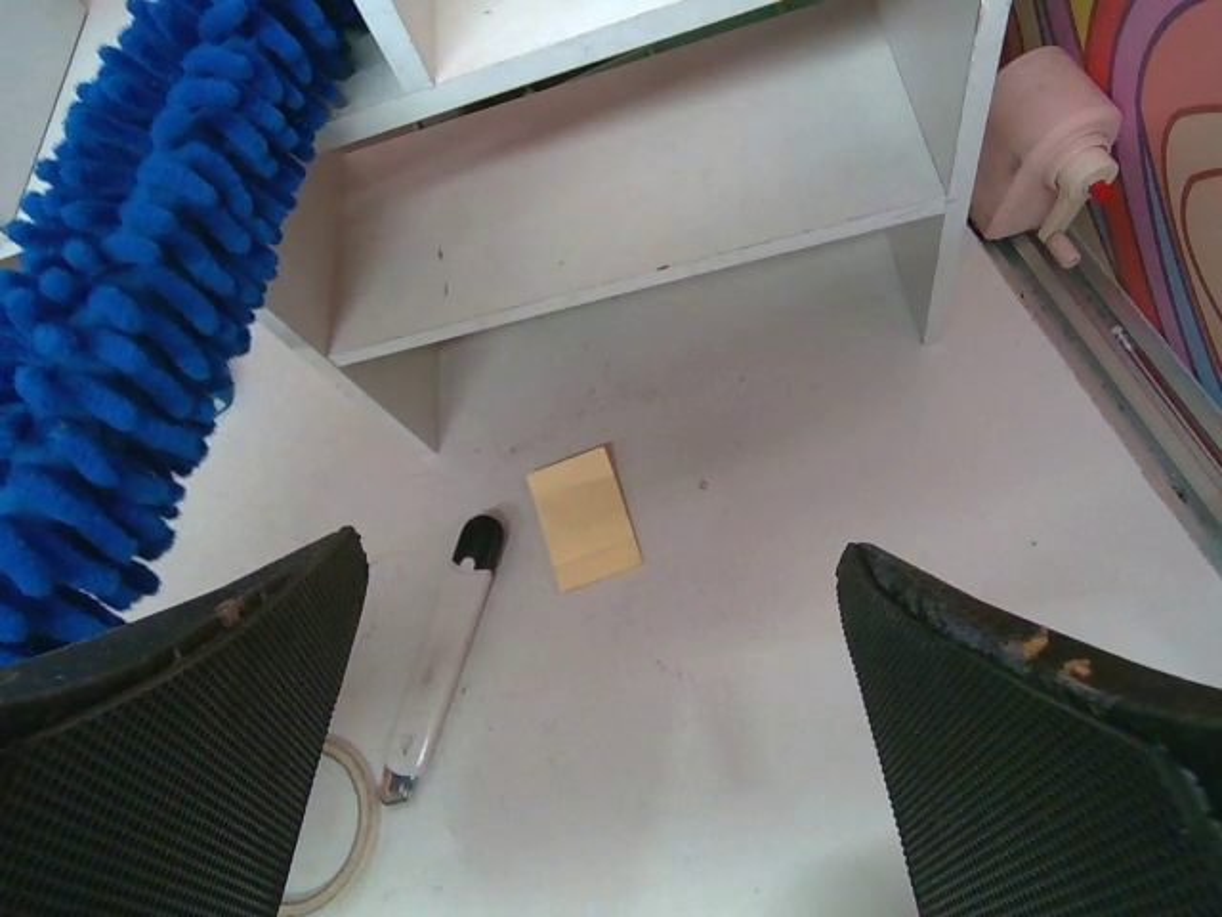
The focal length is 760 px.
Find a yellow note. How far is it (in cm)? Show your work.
Position in the image: (583, 516)
Edge pixels: (566, 460), (602, 579)
Size in the image = sqrt((602 - 566)^2 + (579 - 460)^2) = 124 px
Actual size: about 7.6 cm
Depth = focal length * actual size / size in the image = 760 * 7.6 / 124 = 46.6 cm
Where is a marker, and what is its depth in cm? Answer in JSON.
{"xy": [443, 650], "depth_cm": 43.2}
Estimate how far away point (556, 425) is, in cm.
48.6
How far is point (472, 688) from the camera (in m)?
0.433
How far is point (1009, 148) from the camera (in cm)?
41.5
